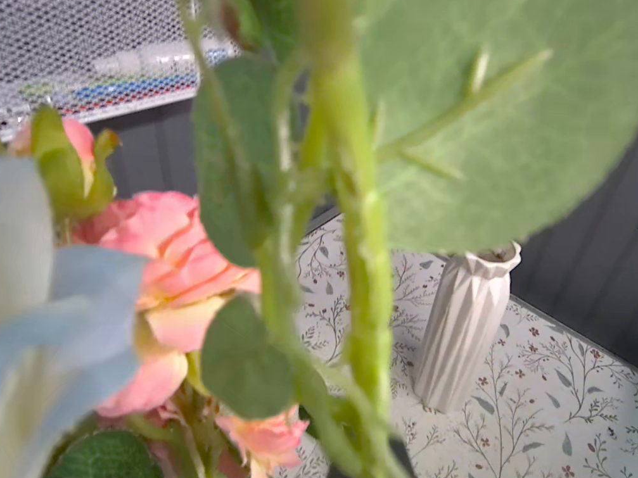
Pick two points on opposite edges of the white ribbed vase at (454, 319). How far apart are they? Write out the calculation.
True size ≈ 7.7 cm
Opposite edges: (430, 312), (495, 332)
Size in pixels = sqrt((495 - 430)^2 + (332 - 312)^2) = 68 px
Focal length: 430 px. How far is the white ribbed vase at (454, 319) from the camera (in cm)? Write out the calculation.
Depth = focal length * true size / size in pixels = 430 * 7.7 / 68 = 48.7 cm
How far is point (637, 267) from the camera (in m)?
0.67
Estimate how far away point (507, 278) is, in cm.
46.6
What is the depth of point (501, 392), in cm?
60.7
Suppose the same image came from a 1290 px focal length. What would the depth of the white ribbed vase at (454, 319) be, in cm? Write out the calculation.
Depth = focal length * true size / size in pixels = 1290 * 7.7 / 68 = 146.1 cm
